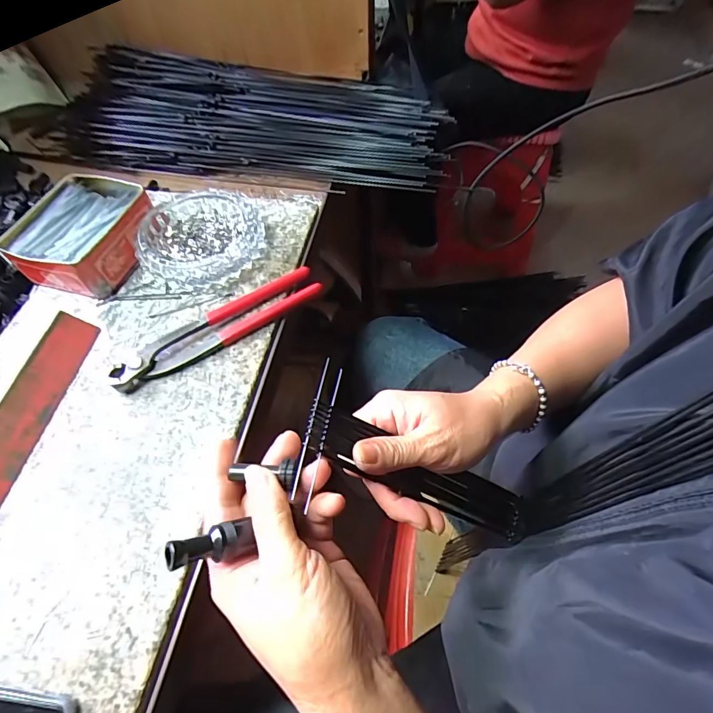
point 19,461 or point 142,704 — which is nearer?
point 142,704

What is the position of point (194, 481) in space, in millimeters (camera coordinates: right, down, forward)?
(-121, 94, 306)

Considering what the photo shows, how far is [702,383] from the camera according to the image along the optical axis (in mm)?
214

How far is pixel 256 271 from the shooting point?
0.421m

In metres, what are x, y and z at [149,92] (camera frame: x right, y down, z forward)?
(-0.312, -0.399, 0.618)

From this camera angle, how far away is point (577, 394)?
32.3 cm

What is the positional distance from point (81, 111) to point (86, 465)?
0.575 metres

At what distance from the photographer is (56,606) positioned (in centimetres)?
26.5

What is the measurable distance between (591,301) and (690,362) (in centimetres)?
14.2

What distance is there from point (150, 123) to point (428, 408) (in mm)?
603

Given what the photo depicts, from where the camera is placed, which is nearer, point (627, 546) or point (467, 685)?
point (627, 546)

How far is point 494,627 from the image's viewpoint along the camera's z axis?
9.40 inches

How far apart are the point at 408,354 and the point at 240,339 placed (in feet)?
0.729

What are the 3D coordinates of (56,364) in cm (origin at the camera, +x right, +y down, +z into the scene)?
(-25.9, 0.7, 35.3)

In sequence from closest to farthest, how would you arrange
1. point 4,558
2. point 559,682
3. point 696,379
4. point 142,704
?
1. point 559,682
2. point 696,379
3. point 142,704
4. point 4,558

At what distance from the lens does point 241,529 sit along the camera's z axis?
8.25 inches

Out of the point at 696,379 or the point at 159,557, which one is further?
the point at 159,557

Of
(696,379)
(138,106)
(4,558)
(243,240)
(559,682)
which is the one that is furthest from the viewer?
(138,106)

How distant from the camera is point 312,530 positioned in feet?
0.770

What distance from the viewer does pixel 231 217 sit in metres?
0.446

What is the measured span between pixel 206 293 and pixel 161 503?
204 mm

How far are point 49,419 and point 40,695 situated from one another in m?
0.192

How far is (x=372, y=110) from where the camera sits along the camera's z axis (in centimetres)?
56.4
